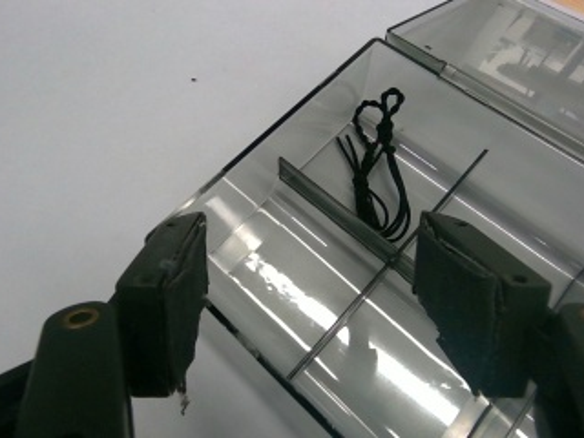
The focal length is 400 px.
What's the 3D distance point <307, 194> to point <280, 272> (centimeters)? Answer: 3
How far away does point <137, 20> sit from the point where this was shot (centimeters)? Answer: 23
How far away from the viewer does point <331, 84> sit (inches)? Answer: 6
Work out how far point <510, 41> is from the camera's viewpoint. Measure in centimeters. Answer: 22
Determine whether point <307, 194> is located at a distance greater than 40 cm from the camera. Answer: no
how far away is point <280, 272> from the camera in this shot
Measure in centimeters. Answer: 17
